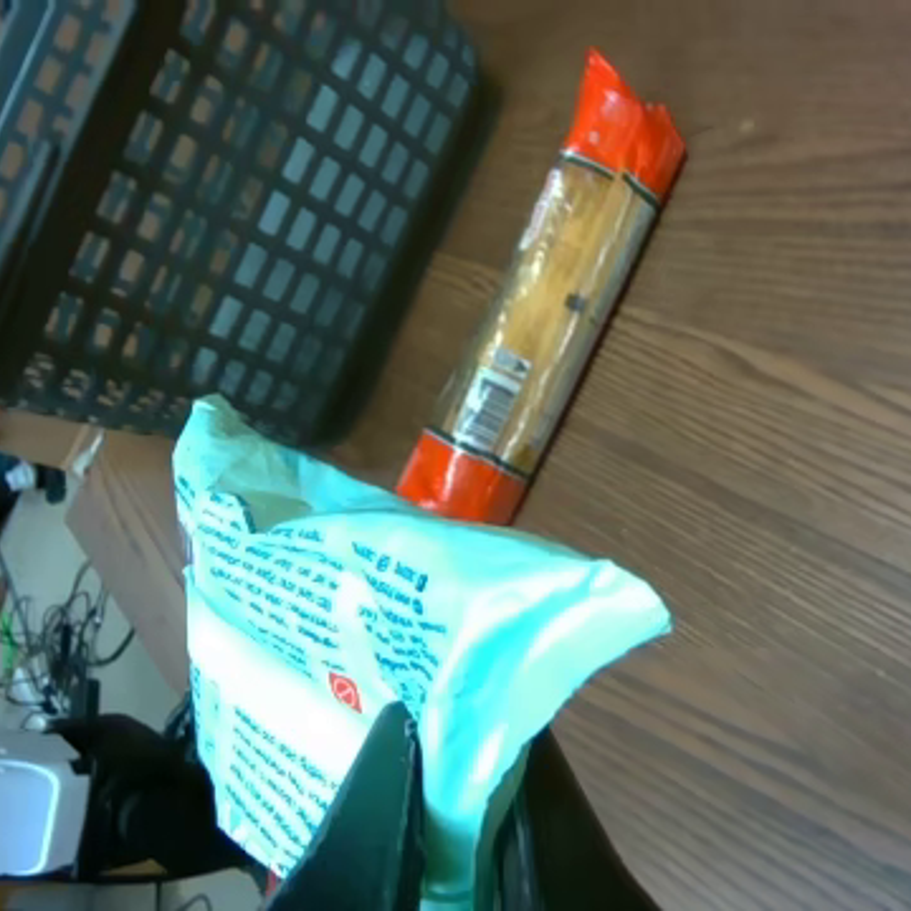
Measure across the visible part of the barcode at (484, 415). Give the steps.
Actual span ≈ 4.5 cm
Endpoints: (473, 445), (501, 372)
Apparent span = √((501 − 473)² + (445 − 372)²) = 78 px
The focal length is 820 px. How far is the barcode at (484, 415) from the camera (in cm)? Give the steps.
Distance = focal length × actual span / apparent span = 820 × 4.5 / 78 = 47.3 cm
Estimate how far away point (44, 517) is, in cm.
295.4
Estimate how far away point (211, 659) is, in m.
0.132
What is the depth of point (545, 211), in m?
0.482
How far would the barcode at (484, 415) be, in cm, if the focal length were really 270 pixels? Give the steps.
Distance = focal length × actual span / apparent span = 270 × 4.5 / 78 = 15.6 cm
